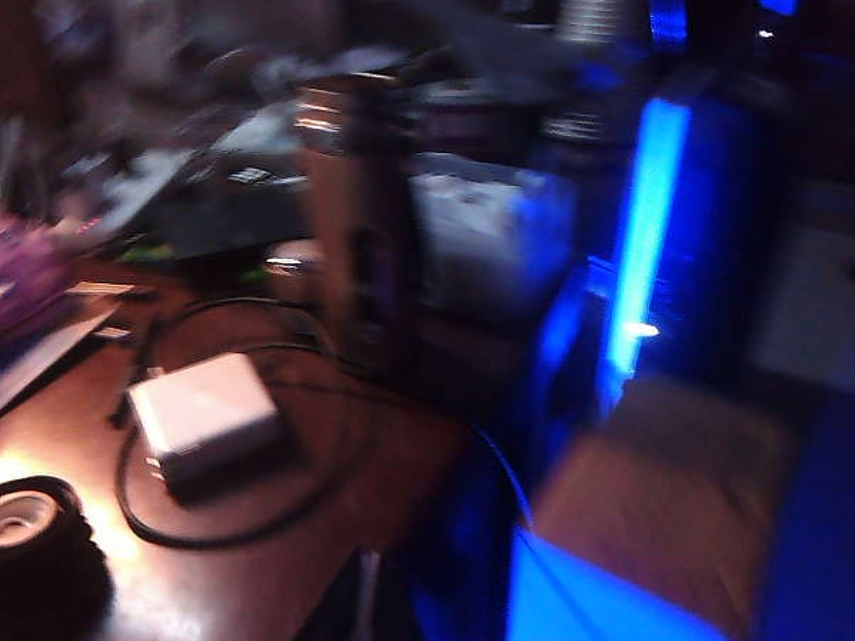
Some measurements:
end effector tip to the white box @ (x=203, y=417) distance (centimetres): 36.3
fingertips to the cap @ (x=20, y=528) (centimetres): 33.5
